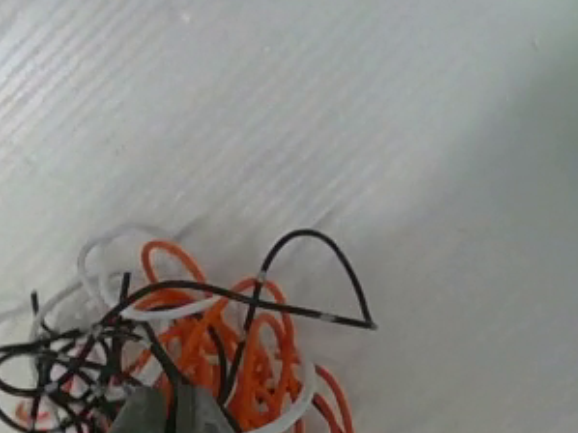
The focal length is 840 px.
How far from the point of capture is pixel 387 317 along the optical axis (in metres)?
0.207

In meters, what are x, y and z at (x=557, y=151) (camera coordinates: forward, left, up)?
(0.199, -0.059, 0.014)

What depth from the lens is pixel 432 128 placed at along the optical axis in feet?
0.649

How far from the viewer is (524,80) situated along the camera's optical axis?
7.70 inches

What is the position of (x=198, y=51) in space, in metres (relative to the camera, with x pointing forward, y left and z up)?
(0.194, 0.021, 0.037)

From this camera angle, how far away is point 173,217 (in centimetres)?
20.3

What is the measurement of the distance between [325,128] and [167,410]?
0.093 m

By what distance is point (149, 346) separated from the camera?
192 millimetres

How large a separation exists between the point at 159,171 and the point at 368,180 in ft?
0.161

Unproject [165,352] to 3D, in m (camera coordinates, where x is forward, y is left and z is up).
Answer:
(0.184, 0.028, -0.031)

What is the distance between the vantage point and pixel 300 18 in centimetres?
19.3

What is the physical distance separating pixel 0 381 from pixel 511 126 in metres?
0.141

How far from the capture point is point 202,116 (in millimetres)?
198

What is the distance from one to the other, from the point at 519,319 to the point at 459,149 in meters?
0.044

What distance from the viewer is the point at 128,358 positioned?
20.2 cm

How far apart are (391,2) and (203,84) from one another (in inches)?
1.76

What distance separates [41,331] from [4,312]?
0.036 ft

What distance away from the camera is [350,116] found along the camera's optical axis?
7.77 inches
